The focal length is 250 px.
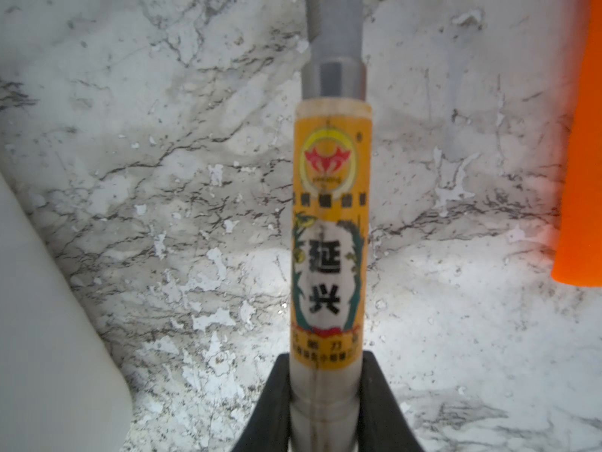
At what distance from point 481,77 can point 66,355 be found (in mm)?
248

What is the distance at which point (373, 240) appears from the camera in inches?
5.12

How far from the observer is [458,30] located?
4.02 inches

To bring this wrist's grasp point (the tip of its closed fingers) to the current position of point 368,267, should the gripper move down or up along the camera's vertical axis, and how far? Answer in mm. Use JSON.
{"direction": "up", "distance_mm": 29}

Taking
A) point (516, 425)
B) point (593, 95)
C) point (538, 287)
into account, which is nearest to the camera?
point (593, 95)

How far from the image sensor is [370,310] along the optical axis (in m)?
0.140

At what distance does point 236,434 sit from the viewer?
0.580 feet

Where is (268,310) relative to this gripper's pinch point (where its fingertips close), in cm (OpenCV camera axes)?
(-2.6, -0.4, 5.4)

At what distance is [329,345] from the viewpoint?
61 mm

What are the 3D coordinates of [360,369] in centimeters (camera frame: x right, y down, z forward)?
(1.6, 3.5, 6.6)

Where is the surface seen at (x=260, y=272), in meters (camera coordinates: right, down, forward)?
(-0.022, 0.024, 0.144)

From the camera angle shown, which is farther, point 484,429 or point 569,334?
point 484,429

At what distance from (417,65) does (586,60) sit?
64mm

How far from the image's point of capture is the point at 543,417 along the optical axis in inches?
5.48

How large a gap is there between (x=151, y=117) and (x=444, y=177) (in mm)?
147

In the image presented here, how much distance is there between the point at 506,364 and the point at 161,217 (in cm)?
20.7

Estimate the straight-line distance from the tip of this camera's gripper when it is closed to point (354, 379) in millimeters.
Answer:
35

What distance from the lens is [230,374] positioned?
6.50 inches

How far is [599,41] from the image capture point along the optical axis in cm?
8.7

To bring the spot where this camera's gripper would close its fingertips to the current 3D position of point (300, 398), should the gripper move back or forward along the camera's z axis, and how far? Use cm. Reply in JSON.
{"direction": "back", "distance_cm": 3.0}

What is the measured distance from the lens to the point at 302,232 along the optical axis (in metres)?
0.061

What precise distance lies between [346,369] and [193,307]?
121 millimetres

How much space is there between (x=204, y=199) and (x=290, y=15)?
91mm

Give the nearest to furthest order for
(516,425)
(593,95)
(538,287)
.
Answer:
(593,95) → (538,287) → (516,425)

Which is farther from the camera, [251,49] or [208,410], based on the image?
[208,410]

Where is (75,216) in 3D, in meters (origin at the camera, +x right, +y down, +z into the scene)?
(-0.128, -0.005, 0.153)
